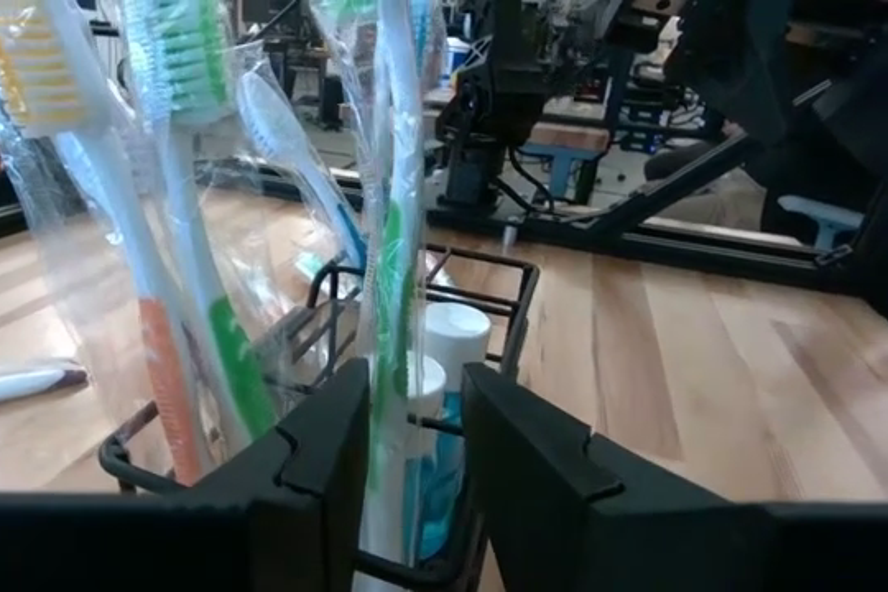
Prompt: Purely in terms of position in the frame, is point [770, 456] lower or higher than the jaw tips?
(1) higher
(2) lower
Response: (2)

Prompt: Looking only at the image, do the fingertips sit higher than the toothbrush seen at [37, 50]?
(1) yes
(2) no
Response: (2)

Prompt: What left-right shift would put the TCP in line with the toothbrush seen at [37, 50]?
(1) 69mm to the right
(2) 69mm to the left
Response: (2)

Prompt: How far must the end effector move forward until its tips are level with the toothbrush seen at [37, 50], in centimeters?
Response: 0.7cm

